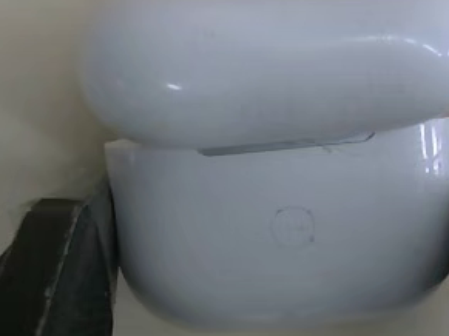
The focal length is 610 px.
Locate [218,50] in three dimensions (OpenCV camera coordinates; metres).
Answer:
(-0.001, -0.014, 0.070)

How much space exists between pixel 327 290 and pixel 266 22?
3.8 centimetres

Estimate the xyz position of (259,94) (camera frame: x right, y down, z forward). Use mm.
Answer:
(4, -9, 72)

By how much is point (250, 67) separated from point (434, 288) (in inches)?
1.74

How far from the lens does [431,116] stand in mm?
78

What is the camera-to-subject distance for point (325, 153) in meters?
0.080

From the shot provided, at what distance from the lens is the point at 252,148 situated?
79mm

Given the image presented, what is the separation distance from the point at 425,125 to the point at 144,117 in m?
0.037

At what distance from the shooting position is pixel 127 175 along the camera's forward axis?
84 mm

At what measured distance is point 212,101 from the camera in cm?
7.2

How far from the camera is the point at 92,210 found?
8.1 cm

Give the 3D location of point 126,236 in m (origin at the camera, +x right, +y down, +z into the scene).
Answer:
(-0.014, 0.010, 0.087)

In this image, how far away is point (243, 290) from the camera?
0.275 feet

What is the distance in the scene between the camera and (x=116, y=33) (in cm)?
7.1

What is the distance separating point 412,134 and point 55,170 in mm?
57

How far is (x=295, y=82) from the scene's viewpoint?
7.2 cm

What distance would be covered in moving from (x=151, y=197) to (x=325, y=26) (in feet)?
0.105
